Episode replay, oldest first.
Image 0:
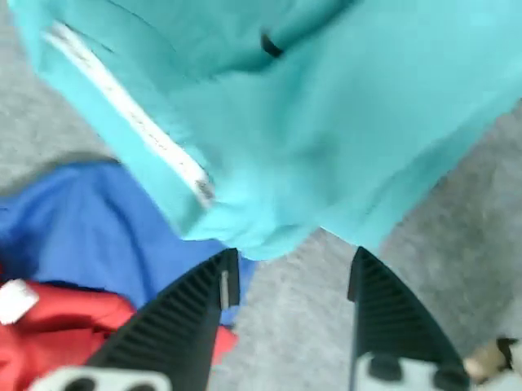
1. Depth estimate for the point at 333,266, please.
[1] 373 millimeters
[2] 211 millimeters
2
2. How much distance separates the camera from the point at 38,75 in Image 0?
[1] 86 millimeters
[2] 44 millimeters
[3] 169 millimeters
3
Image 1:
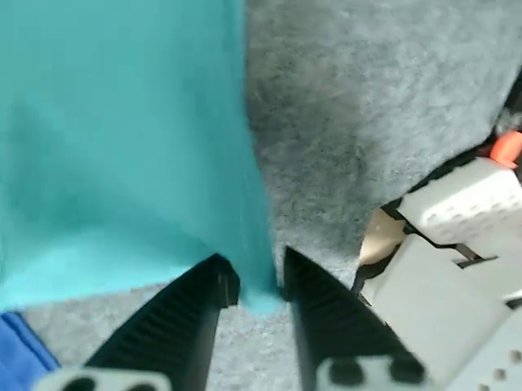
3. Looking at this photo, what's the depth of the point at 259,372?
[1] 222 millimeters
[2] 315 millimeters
1
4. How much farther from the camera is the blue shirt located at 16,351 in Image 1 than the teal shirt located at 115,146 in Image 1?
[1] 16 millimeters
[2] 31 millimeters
2
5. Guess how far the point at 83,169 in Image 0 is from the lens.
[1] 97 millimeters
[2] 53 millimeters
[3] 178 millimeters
3
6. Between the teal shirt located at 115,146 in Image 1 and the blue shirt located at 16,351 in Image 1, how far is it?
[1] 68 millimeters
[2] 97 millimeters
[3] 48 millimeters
2
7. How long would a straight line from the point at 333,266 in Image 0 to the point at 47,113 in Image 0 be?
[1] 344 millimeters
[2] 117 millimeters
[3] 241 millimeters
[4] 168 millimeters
4
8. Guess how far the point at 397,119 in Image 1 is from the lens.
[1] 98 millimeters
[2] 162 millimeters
2
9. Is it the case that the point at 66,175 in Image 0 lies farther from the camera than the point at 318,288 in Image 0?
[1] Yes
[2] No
2
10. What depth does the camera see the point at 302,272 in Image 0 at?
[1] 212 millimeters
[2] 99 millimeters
1
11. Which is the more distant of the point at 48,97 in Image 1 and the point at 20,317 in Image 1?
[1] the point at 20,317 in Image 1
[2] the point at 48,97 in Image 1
1
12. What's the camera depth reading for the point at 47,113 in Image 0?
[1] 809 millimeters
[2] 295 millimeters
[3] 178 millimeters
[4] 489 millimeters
3
